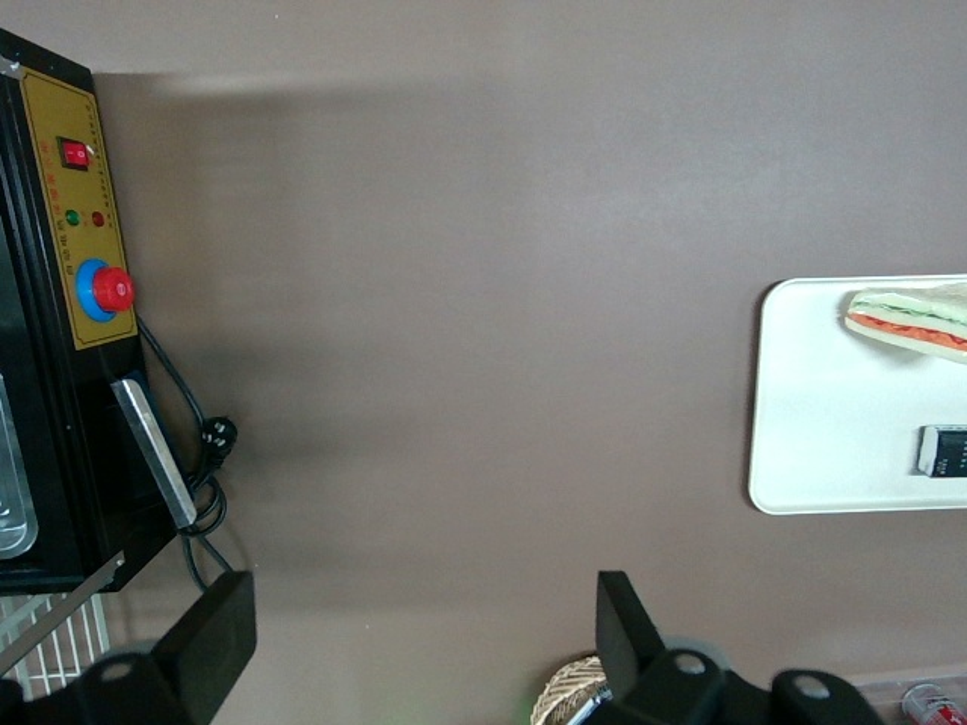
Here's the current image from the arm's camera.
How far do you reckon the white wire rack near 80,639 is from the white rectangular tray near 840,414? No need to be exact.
877 mm
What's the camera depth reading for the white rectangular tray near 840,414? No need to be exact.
619 mm
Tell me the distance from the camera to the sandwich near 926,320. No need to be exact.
513 mm
